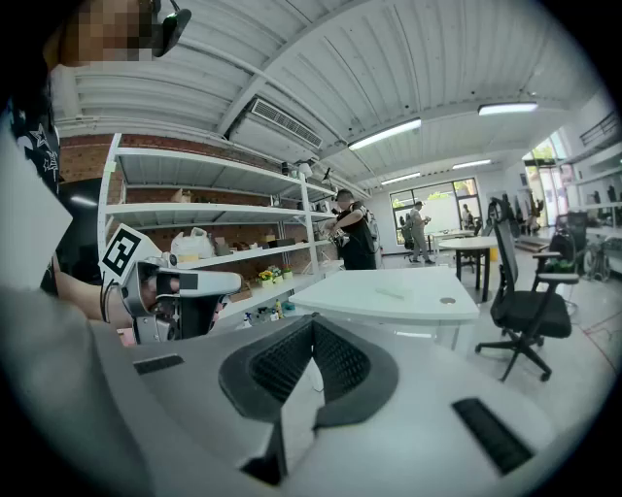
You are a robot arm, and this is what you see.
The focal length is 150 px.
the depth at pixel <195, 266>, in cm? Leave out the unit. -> 90.9
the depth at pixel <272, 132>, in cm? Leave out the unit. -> 169.7
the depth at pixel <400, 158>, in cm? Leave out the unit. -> 330.0
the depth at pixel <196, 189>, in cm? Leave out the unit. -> 140.7
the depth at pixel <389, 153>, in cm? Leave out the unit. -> 308.7
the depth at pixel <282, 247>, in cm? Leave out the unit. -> 157.8
